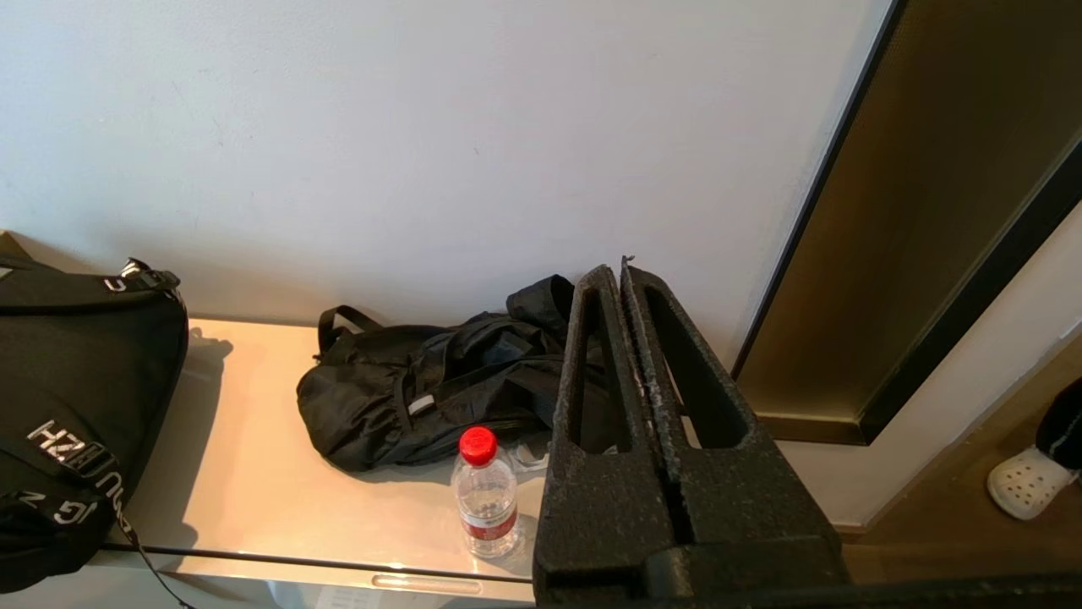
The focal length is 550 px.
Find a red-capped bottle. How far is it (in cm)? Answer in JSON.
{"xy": [483, 480], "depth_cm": 53.4}
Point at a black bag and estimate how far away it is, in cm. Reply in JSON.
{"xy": [91, 328], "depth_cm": 63.2}
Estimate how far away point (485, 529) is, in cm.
57.1
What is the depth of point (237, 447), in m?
0.730
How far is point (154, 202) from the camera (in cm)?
73.1
